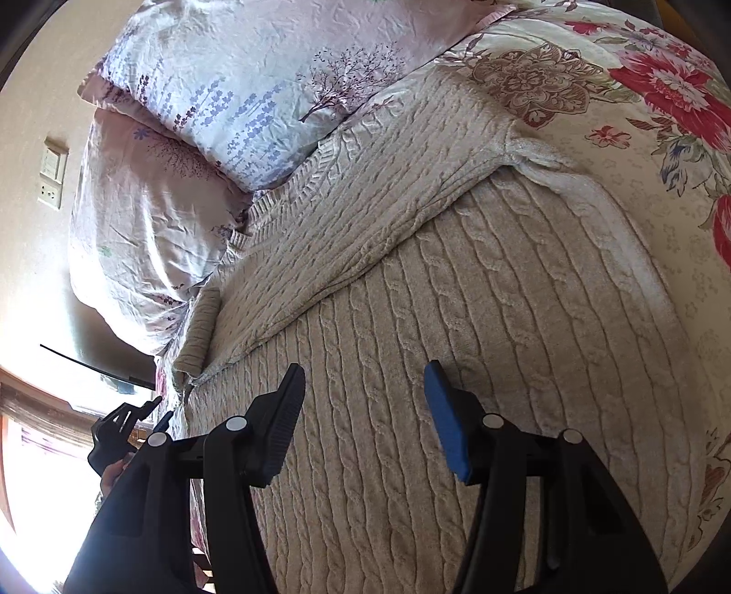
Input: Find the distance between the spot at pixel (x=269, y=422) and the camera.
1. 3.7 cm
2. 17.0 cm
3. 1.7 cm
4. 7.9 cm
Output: 4. 7.9 cm
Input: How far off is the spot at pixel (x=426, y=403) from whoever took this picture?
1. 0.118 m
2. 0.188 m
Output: 1. 0.118 m
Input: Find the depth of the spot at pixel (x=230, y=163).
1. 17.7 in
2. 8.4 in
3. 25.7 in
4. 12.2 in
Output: 4. 12.2 in
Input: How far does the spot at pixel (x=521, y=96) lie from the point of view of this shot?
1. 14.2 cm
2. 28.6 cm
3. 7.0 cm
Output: 1. 14.2 cm
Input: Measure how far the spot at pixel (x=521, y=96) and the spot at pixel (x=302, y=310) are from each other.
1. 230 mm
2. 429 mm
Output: 1. 230 mm
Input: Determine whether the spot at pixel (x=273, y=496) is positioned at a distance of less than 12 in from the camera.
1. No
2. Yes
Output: 2. Yes
